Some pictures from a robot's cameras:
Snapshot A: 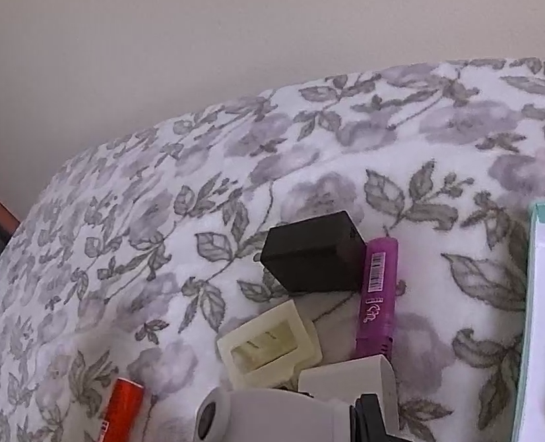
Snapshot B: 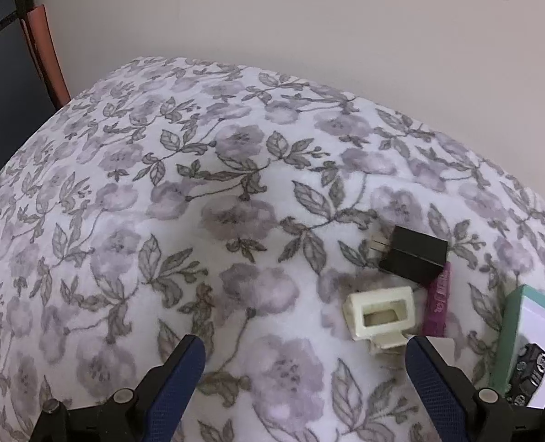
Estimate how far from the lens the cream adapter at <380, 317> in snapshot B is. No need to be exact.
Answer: about 8 inches
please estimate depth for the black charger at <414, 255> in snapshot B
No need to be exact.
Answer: about 8 inches
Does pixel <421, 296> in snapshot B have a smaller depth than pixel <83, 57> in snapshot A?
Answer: yep
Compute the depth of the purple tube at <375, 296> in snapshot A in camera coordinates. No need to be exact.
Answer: about 8 inches
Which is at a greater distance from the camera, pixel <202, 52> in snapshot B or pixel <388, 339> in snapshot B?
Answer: pixel <202, 52> in snapshot B
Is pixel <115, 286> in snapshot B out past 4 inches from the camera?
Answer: yep
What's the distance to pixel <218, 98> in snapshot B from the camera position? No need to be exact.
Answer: about 16 inches
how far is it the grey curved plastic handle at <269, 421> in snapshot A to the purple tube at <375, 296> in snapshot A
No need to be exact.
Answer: about 6 inches
